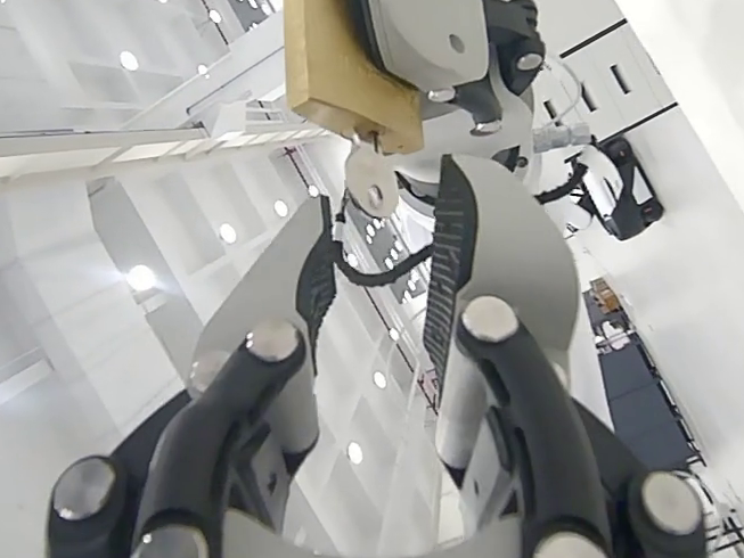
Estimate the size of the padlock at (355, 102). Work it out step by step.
True size ~ 4.3 cm
Edge pixels: (283, 11), (395, 153)
Size in the image = sqrt((395 - 283)**2 + (153 - 11)**2) = 181 px
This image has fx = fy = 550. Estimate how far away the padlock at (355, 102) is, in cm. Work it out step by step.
Distance from the camera = focal length * true size / size in the image = 550 * 4.3 / 181 = 13.1 cm
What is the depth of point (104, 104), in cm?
428.8
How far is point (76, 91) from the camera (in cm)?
409.7
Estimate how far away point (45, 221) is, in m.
3.486
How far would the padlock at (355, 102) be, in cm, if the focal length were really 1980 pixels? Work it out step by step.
Distance from the camera = focal length * true size / size in the image = 1980 * 4.3 / 181 = 47.0 cm
